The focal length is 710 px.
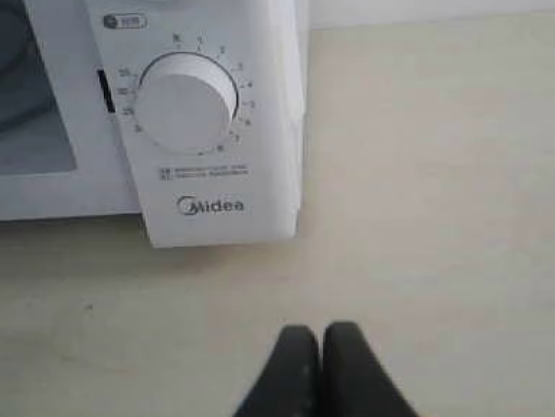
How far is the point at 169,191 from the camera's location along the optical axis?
36.9cm

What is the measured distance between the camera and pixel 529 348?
1.082 ft

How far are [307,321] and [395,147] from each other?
17.0 cm

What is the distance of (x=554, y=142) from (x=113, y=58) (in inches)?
11.68

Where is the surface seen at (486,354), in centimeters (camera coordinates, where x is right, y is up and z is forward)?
(9.8, -6.8, 33.0)

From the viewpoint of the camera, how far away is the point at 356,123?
20.28 inches

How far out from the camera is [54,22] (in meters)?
0.35

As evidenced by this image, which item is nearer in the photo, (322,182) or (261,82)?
(261,82)

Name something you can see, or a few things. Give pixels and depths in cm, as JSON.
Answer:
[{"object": "dial panel", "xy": [186, 101], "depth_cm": 32.0}]

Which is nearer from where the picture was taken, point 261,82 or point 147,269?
point 261,82

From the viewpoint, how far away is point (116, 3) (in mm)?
307

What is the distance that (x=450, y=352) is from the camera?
333 millimetres

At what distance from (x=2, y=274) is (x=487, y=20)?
1.513 feet

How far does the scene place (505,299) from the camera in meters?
0.36

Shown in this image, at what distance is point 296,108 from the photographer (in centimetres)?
39.9

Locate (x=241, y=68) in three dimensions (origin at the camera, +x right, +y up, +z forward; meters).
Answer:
(-0.016, 0.064, 0.323)

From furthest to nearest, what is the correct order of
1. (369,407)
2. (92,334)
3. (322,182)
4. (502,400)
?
(322,182) → (92,334) → (502,400) → (369,407)

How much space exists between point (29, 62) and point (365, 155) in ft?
0.81
